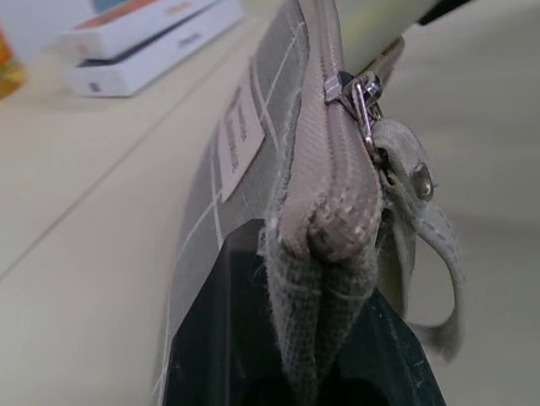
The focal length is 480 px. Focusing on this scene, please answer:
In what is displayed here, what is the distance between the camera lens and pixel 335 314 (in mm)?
62

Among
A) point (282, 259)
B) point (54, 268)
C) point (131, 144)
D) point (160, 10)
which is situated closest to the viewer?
point (282, 259)

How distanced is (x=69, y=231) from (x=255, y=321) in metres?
0.224

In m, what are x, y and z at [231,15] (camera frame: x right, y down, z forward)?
(-0.041, -0.198, 0.504)

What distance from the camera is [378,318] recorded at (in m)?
0.068

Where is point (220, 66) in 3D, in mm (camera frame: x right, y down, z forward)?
(-43, -117, 412)

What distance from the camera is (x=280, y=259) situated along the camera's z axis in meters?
0.060

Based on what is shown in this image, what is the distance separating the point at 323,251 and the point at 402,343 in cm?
1.8

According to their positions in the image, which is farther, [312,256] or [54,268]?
[54,268]

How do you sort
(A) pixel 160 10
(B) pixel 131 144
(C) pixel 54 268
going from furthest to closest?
(A) pixel 160 10
(B) pixel 131 144
(C) pixel 54 268

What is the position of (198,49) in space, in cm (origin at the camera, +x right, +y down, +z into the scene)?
(-7.0, -15.0, 46.6)

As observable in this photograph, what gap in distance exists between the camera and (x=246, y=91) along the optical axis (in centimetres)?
15.4

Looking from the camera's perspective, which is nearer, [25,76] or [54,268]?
[54,268]

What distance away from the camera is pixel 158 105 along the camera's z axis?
0.377 m

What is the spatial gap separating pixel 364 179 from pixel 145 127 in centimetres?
30.5

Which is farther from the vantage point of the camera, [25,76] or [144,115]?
[25,76]

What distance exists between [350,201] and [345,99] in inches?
1.11

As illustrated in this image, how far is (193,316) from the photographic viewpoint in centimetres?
6.8

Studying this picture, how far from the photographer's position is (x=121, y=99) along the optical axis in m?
0.413

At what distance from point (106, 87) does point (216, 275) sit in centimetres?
39.1

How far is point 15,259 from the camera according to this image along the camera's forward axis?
9.83 inches

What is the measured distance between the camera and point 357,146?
7.3 cm

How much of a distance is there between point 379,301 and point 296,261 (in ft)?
0.061
